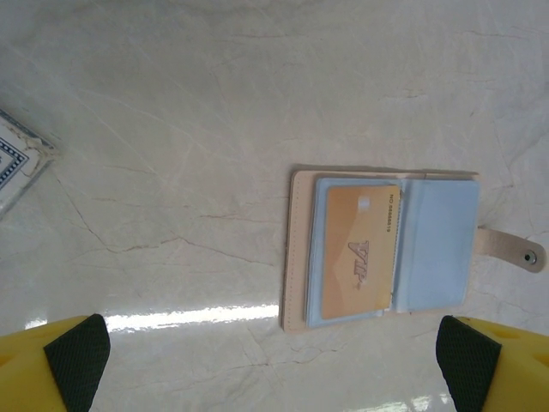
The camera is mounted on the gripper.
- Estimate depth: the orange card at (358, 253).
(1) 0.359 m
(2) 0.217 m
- 2
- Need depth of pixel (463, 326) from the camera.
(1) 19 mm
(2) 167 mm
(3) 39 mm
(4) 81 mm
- 4
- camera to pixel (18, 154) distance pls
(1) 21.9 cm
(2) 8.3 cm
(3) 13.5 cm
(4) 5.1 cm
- 3
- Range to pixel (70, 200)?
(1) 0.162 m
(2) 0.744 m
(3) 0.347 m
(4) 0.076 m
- 1
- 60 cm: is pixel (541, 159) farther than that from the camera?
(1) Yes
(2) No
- 2
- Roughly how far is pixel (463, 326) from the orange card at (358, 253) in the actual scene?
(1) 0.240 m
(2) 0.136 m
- 2
